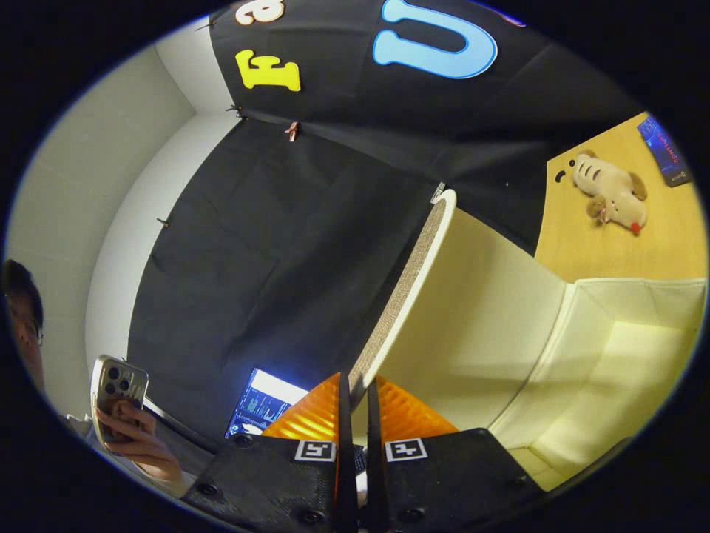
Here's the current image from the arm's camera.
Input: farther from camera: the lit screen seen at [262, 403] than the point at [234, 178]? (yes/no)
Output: no
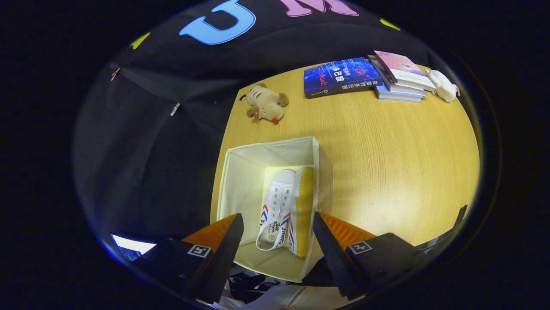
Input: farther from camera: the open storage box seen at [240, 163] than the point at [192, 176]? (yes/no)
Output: no
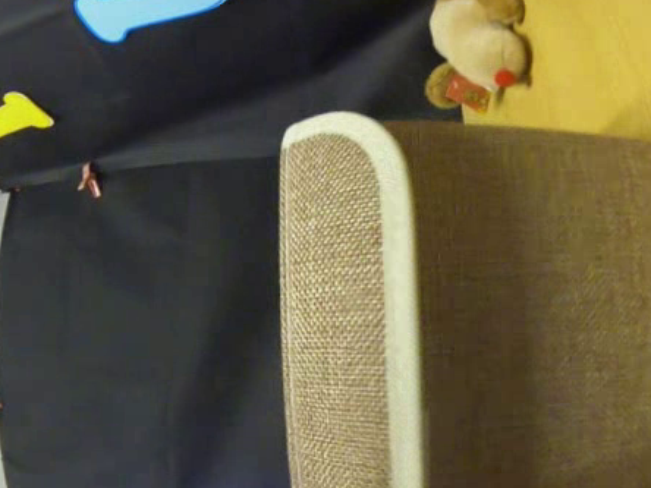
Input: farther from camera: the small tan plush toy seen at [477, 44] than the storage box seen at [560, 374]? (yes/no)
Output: yes
